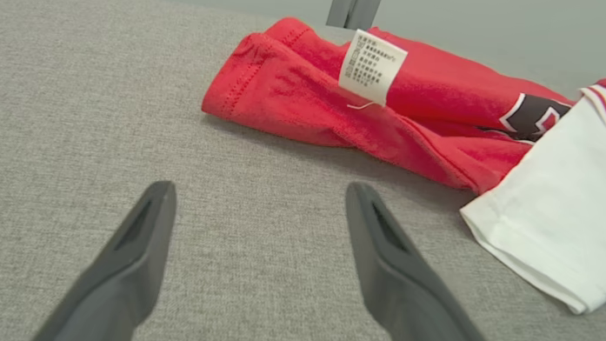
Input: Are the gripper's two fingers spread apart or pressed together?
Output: The gripper's two fingers are spread apart.
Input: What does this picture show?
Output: Two dark gripper fingers reach over a grey woven surface, with a crumpled red garment bearing a white label and a piece of white cloth lying beyond them.
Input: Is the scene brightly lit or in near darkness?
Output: The scene is brightly lit.
Input: How far from the camera would you say the garment @ 429,110 is (centimetres)?
Output: roughly 25.6cm
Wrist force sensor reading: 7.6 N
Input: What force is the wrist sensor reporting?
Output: The wrist sensor is reporting a force of 7.6 N.
Input: Checking: how far is the point at 384,246 from my camera right now (centimetres)?
Output: roughly 8.7cm
